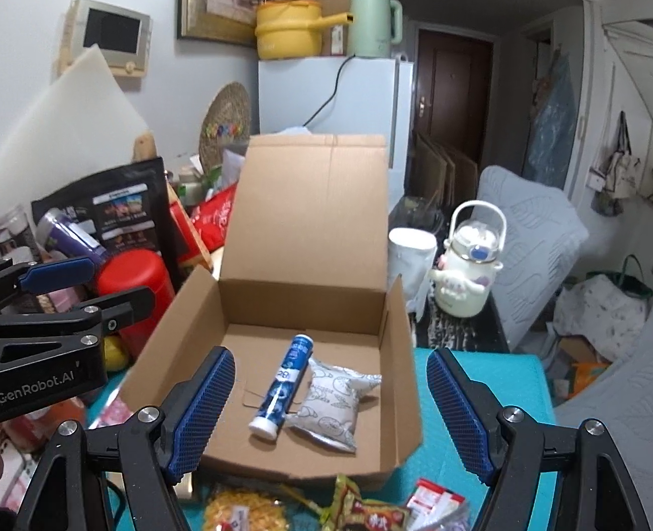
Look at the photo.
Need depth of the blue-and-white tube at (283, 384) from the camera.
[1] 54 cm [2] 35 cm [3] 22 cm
2
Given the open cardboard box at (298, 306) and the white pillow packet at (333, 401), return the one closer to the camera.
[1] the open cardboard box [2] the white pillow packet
2
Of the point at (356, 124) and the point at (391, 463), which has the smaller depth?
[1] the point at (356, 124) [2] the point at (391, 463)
2
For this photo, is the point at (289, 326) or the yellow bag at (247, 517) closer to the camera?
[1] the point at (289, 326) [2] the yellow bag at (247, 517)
2
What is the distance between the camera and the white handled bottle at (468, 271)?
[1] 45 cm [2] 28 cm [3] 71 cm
1
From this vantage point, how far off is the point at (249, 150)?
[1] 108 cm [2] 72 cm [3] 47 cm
3
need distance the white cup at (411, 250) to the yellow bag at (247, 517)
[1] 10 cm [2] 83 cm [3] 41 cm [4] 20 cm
3
